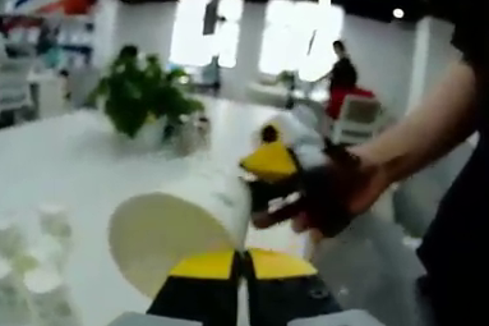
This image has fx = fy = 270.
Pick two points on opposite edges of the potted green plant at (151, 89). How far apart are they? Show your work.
Real span ≈ 28.3 cm
Edges: (113, 123), (177, 67)
Span in pixels = sqrt((177 - 113)^2 + (123 - 67)^2) = 85 px
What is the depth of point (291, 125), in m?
0.306
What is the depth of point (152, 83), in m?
0.814
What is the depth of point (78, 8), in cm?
483.6
